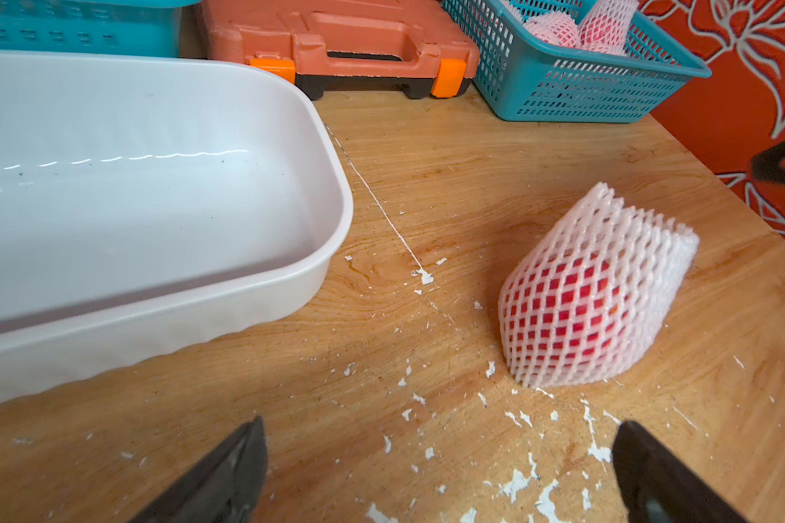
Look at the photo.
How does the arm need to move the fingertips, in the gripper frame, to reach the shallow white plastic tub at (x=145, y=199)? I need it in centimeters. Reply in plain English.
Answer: Reaching the shallow white plastic tub at (x=145, y=199) means the fingers travel 19.0 cm to the left, 0.8 cm up and 14.9 cm forward.
